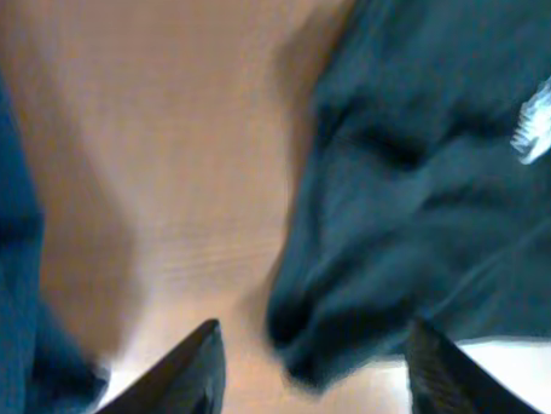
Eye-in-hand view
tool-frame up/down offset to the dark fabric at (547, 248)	0.08 m down
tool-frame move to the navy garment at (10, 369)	0.13 m to the left / 0.06 m down / 0.04 m forward
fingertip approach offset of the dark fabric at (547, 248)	0.16 m
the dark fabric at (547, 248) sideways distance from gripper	0.16 m to the right
